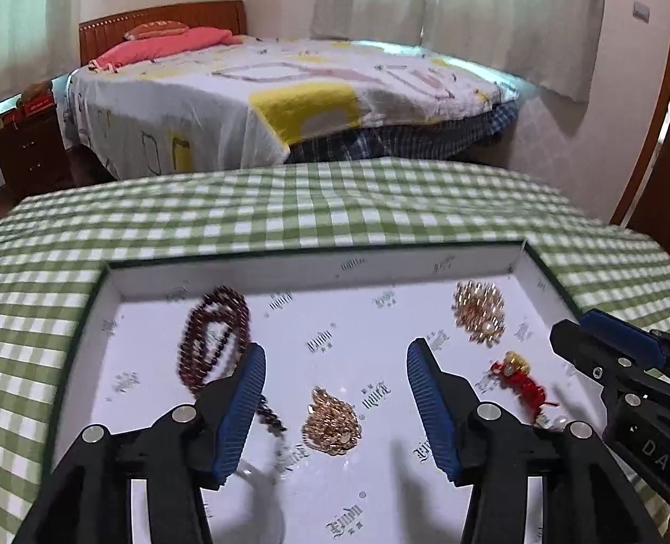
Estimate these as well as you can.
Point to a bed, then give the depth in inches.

column 278, row 97, 17.2 in

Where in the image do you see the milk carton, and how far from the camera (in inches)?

I don't see the milk carton anywhere in the frame.

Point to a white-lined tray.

column 310, row 266

